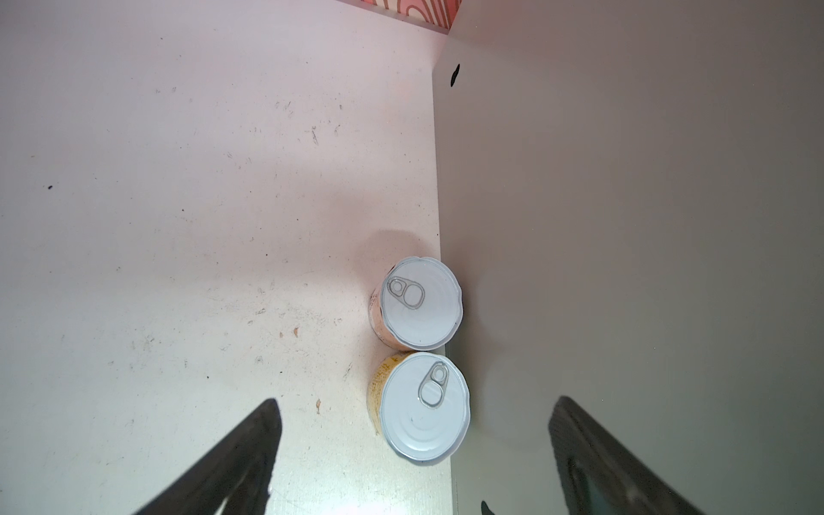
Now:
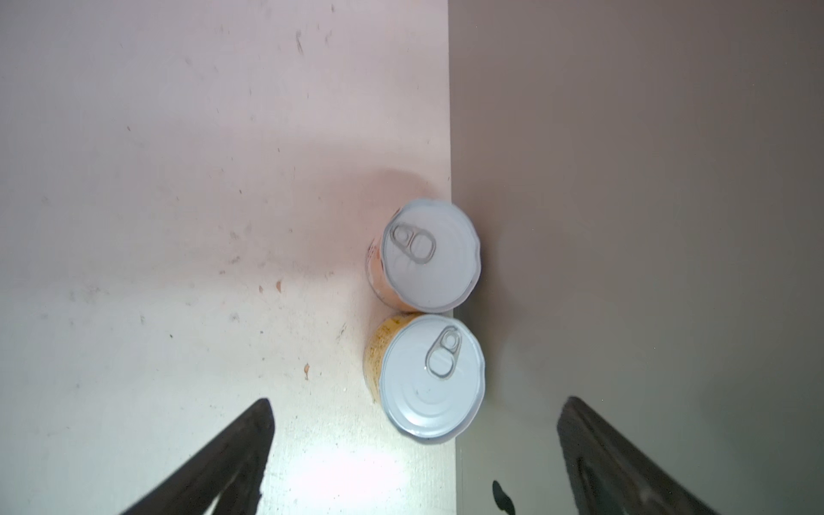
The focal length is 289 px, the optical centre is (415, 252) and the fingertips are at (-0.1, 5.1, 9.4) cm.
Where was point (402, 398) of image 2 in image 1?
[399, 425]
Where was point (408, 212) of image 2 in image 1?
[401, 268]
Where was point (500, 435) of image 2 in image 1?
[488, 460]
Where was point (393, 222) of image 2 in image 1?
[390, 276]
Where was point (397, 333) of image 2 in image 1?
[394, 368]
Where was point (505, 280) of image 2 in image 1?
[485, 320]
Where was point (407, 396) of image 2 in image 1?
[403, 423]
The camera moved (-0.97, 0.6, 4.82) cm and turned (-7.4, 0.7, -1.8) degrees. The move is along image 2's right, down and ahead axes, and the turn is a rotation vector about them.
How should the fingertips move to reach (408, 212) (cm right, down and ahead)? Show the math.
Match in image 1: (401, 268)
Lens distortion: small, but non-square pixels can throw off triangulation
Estimated depth ≈ 20.1 cm
Right of the camera ≈ -0.5 cm
Down from the camera ≈ -2.6 cm
Offset = (right, down, depth) − fingertips = (-0.5, -2.6, 20.1) − (-0.1, 5.1, 9.4) = (-0.4, -7.7, 10.7) cm
If I closed now, would that point be between the fingertips? no
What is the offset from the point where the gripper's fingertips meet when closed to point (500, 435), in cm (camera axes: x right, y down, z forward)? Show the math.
Match in image 1: (488, 460)
Lens distortion: small
With the camera's turn undone = (488, 460) rotated by (7.4, -0.7, 1.8) degrees = (473, 409)
Shift in x = 473 − 500 = -27 px
Pixels from centre = 473 − 415 = 58 px
Depth = (focal length × move right − pixels from centre × move ahead) / shift = (289 × (-0.97) − 58 × 4.82) / (-27) = (-280.33 − 279.56) / (-27) = -559.89 / (-27) = 20.7 cm
Right of the camera ≈ 6.1 cm
Down from the camera ≈ 12.2 cm
Offset = (right, down, depth) − fingertips = (6.1, 12.2, 20.7) − (-0.1, 5.1, 9.4) = (6.2, 7.1, 11.3) cm
If I closed now, would that point be between the fingertips? no
